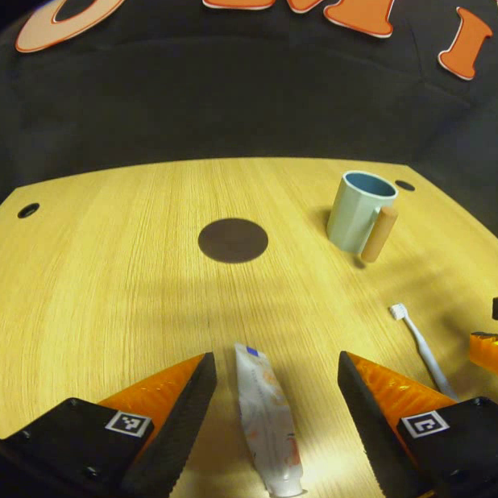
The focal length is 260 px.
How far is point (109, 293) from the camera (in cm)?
23.9
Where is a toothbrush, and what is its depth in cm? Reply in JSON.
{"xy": [400, 313], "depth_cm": 26.1}
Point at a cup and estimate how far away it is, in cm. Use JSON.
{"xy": [360, 222], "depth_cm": 31.1}
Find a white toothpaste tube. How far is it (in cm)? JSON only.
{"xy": [267, 422], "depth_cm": 15.4}
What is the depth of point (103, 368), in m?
0.175
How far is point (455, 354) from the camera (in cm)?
22.8
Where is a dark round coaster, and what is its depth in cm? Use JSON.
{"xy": [231, 238], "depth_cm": 33.2}
